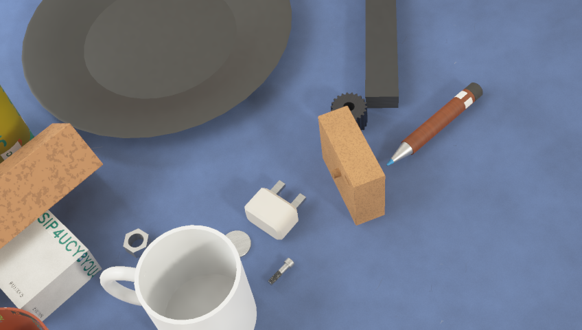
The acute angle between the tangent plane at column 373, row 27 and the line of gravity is 90 deg.
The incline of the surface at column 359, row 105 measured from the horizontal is 1 deg.
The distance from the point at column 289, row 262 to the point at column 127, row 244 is 13.4 cm.
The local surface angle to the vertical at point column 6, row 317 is 2 deg.
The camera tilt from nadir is 34 deg.
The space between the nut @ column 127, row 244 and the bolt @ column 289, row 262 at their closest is 10.4 cm.
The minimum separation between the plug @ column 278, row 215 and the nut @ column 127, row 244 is 8.1 cm.
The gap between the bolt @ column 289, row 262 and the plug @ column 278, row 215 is 1.8 cm.
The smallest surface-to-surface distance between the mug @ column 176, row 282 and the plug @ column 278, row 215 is 4.5 cm.
